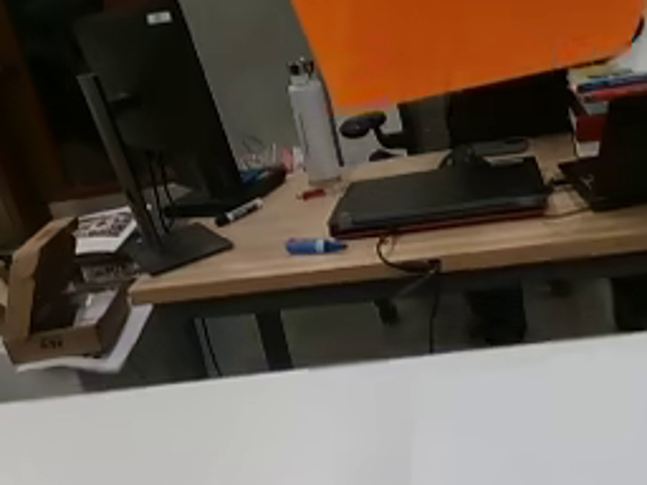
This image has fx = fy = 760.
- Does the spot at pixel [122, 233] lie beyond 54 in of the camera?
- Yes
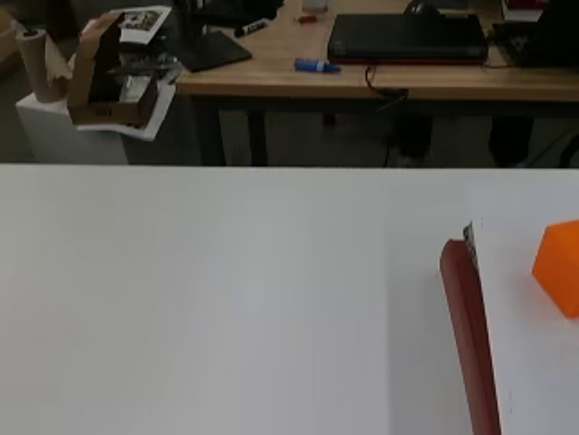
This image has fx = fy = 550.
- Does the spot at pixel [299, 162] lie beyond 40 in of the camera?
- Yes
